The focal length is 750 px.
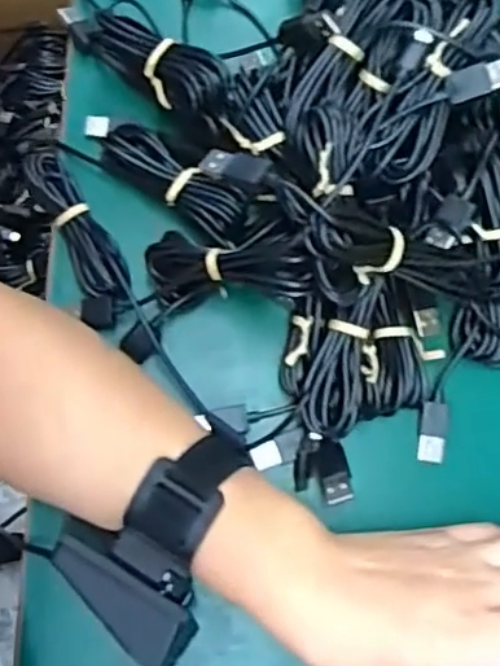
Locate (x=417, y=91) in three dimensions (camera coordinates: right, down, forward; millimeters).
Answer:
(75, -109, 335)

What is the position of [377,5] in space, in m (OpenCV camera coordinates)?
(0.057, -0.146, 0.331)

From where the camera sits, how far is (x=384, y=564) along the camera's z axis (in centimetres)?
32.9

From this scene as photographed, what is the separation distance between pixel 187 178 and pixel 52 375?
0.127 metres

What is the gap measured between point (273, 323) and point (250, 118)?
10.9cm

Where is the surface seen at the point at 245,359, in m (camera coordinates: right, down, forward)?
(-0.003, 0.014, 0.402)

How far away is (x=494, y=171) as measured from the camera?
38.1 centimetres

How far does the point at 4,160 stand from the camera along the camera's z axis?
704 mm

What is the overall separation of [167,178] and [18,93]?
0.433 meters

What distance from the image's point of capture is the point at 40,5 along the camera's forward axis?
0.725 meters

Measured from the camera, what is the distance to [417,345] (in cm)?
39.2

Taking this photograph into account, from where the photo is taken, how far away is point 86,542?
343 millimetres

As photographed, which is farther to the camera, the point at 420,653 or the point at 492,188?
the point at 492,188

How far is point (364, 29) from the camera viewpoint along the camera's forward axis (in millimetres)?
334

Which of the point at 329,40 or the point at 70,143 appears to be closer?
the point at 329,40

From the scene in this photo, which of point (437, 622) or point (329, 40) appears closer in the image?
point (437, 622)

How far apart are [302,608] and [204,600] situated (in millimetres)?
79

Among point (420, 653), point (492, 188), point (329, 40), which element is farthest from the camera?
point (492, 188)

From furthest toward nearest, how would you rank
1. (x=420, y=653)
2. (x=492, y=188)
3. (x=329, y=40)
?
(x=492, y=188)
(x=329, y=40)
(x=420, y=653)

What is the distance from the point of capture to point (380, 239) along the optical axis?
1.058 feet

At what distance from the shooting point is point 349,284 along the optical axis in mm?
332

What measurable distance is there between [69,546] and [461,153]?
10.39 inches

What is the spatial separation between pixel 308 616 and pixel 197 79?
0.256 metres
